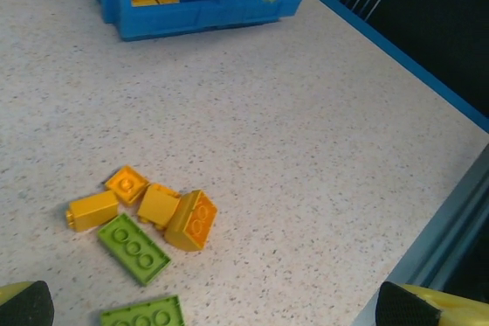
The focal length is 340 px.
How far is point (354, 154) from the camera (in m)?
0.455
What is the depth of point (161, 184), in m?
0.351
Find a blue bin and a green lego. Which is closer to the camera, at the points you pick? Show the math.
Blue bin: pixel (208, 6), depth: about 46.3 cm
Green lego: pixel (120, 235), depth: about 30.6 cm
Compare the depths: 30.6 < 46.3
Closer: green lego
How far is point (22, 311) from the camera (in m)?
0.081
